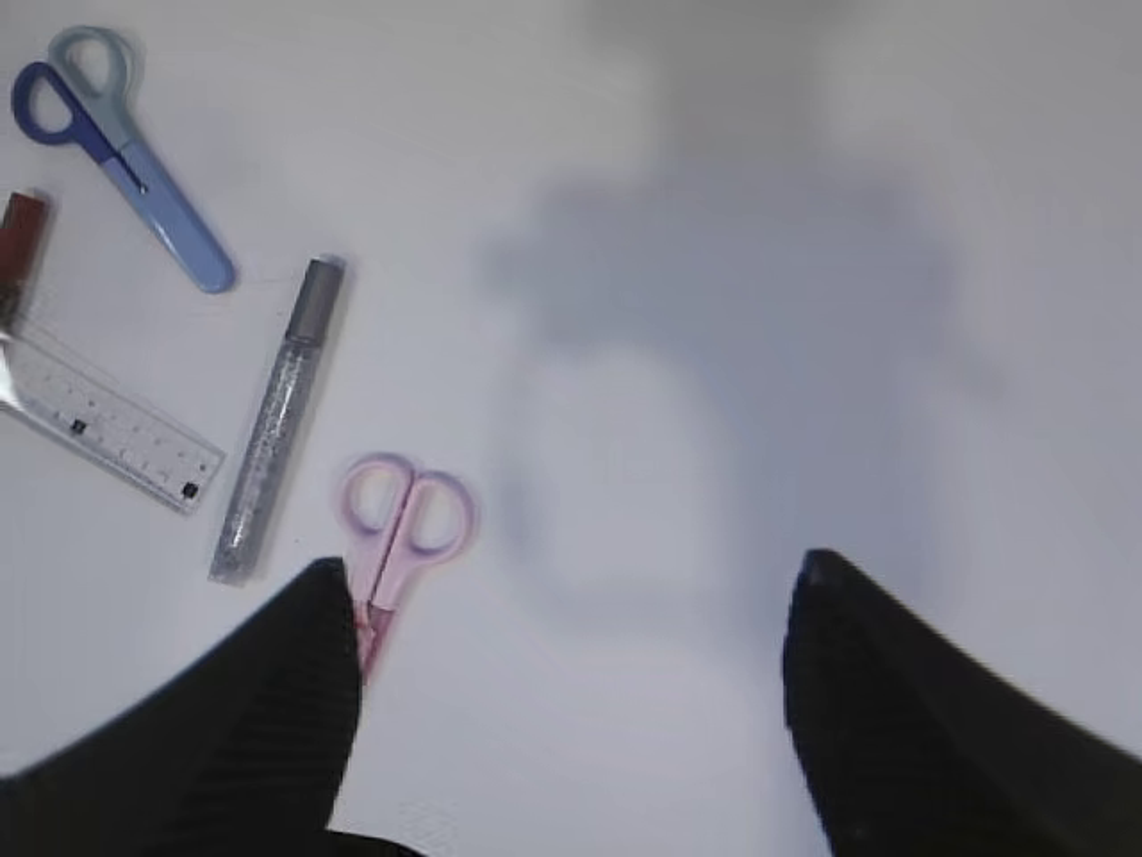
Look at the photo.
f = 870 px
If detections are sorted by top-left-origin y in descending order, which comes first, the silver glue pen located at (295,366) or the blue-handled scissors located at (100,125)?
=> the silver glue pen
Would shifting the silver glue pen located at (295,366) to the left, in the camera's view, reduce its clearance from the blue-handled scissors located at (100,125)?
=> yes
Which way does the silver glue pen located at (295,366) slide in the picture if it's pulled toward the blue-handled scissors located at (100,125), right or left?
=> left
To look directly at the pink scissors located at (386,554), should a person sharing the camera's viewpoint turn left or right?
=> left
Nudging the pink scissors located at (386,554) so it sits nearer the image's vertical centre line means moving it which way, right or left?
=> right
